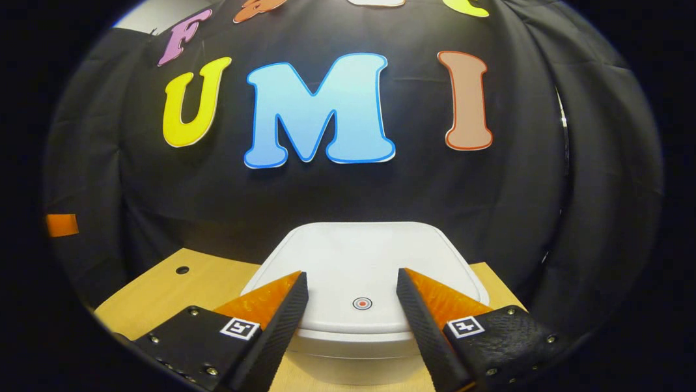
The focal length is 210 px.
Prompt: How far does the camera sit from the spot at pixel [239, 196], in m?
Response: About 0.501 metres from the camera.

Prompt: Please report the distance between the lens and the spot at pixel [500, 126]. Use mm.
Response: Maybe 414 millimetres.

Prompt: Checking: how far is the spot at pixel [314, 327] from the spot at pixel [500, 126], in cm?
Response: 60.5 centimetres

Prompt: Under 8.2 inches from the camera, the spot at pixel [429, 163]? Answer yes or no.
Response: no

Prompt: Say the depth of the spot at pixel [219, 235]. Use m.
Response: 0.557 metres from the camera.

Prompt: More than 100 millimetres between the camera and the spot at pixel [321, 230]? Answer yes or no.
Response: yes

